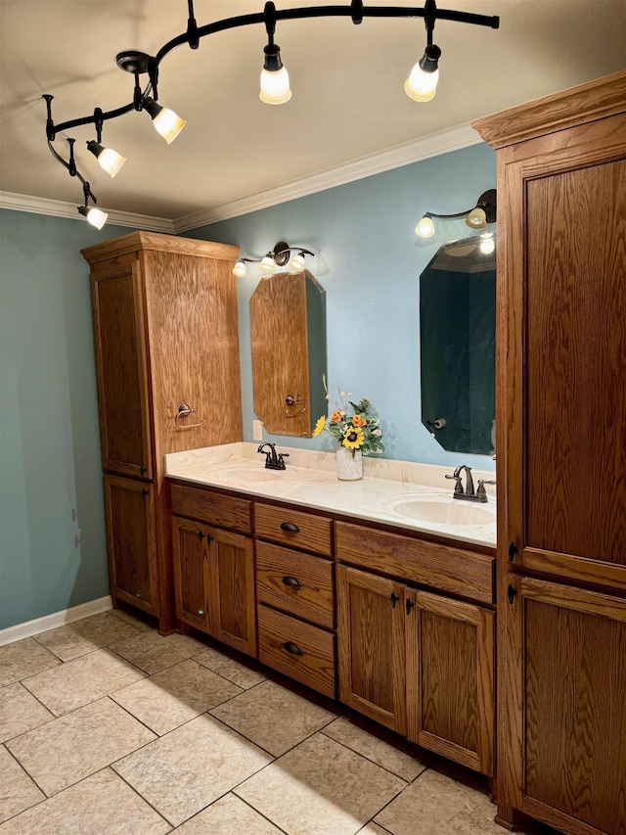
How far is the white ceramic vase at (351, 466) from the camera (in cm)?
286.5
